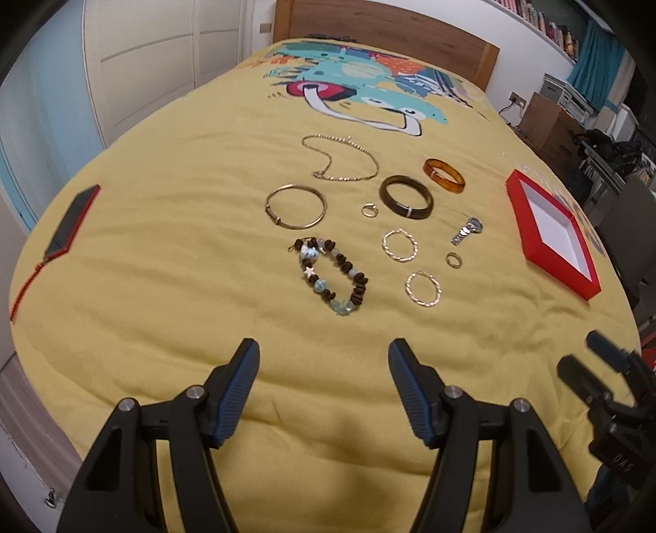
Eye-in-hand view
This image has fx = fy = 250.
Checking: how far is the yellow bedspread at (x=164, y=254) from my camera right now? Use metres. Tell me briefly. About 0.220 m from the camera.
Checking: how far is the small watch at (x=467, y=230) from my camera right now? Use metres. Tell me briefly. About 0.289 m from the camera.
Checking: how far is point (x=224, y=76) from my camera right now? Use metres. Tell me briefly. About 0.668 m from the camera.
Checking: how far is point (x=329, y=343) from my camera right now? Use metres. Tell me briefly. About 0.196 m from the camera.
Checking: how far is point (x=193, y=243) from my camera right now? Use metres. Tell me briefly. About 0.231 m from the camera.
